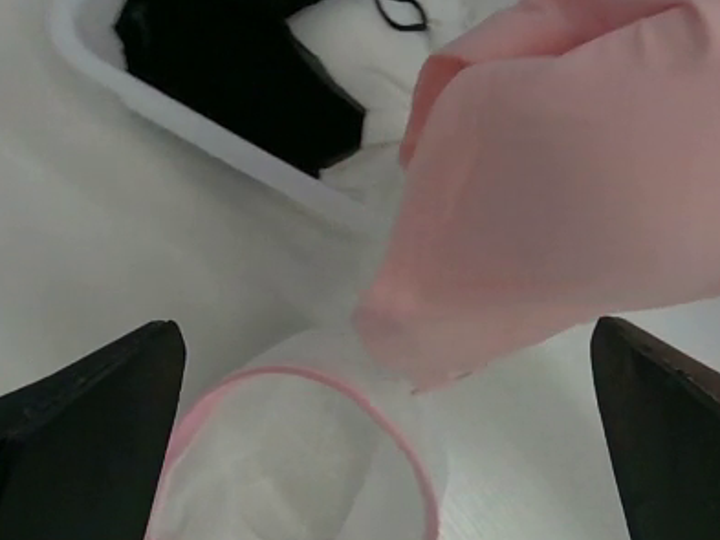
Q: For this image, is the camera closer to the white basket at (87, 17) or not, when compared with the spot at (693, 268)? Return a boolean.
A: False
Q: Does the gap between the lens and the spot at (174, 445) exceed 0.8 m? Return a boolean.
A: False
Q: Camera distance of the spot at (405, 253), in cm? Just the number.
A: 24.1
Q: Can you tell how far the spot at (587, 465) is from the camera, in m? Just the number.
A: 0.535
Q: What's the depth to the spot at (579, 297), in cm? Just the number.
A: 21.3
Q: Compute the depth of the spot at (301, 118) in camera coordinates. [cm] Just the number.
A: 45.4
